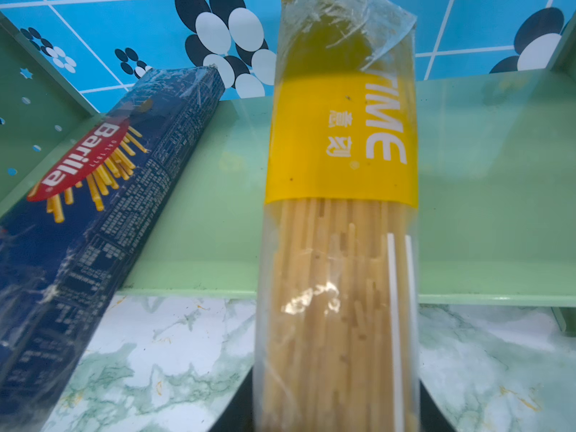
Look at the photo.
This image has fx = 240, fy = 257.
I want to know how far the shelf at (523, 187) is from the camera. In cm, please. 13.0 cm
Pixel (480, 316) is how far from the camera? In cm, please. 20.2 cm
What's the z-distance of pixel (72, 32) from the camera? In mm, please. 472 mm
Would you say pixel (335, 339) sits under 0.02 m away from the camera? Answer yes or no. no
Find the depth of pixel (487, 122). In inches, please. 6.5 in
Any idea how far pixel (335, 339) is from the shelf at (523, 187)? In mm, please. 162 mm
